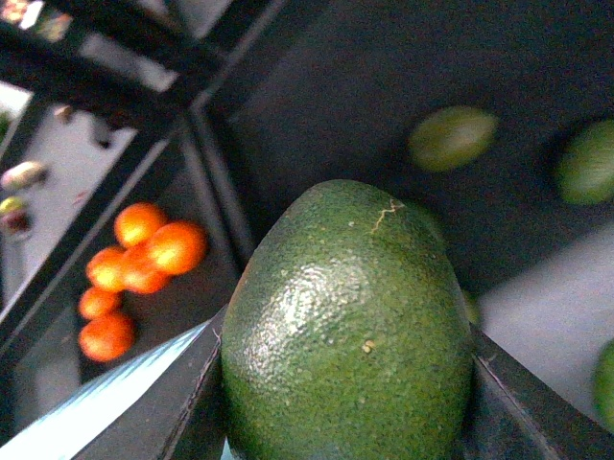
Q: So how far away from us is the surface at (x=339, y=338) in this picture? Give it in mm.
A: 66 millimeters
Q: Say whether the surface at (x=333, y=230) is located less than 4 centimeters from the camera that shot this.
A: no
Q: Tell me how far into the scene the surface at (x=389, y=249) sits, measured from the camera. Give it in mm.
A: 72 millimeters
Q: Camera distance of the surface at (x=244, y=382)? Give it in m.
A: 0.070 meters
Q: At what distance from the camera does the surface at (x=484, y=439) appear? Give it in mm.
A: 74 millimeters
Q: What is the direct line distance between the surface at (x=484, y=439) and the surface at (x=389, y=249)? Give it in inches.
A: 1.6 inches
